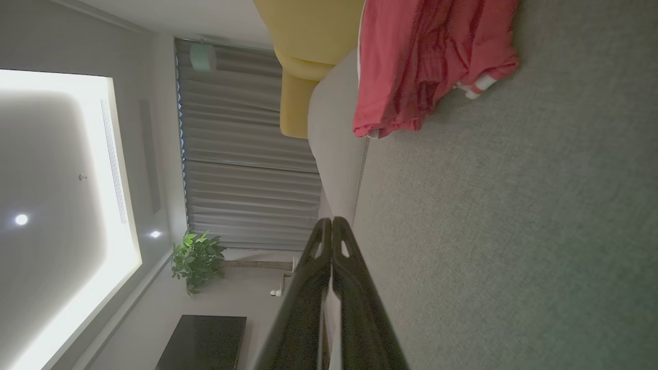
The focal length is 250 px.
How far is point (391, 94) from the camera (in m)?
0.164
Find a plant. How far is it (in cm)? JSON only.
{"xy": [197, 256], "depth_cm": 328.6}
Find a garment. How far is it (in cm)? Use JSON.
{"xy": [435, 42], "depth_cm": 16.0}
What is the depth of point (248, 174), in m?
3.824
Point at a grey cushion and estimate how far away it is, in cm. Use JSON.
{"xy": [339, 149], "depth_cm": 70.8}
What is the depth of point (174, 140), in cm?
348.0
